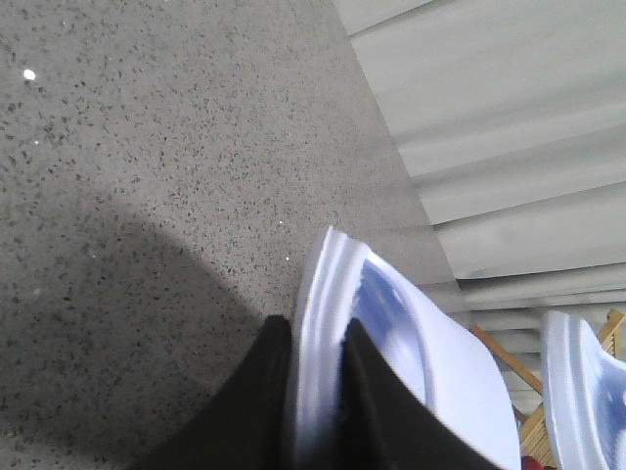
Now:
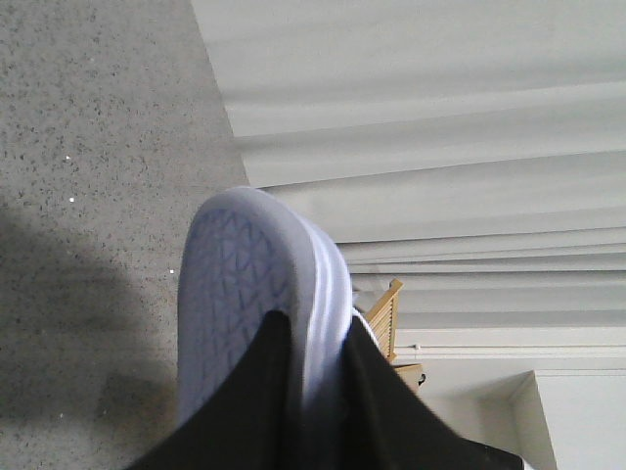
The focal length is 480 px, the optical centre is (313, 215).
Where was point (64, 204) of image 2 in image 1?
[282, 263]
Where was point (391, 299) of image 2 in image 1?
[612, 333]
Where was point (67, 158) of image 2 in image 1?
[281, 222]
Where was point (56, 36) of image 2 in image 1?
[263, 122]
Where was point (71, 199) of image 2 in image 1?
[287, 258]
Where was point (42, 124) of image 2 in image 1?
[260, 197]
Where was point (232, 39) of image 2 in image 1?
[399, 86]
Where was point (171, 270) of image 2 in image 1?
hidden
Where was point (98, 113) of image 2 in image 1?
[298, 179]
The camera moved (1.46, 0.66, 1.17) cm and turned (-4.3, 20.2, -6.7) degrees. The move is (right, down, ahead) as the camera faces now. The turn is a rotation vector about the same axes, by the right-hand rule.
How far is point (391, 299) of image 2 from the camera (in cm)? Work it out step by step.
Match in image 1: (612, 333)
Lens distortion: small
With the camera's turn undone = (612, 333) rotated by (4.3, -20.2, 6.7) degrees = (399, 303)
Disparity in x = 399 - 391 = 8 px, too small to triangulate
Depth: about 103.0 cm
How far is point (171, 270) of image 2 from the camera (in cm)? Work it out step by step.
Match in image 1: hidden, so can't triangulate
Depth: about 48.5 cm
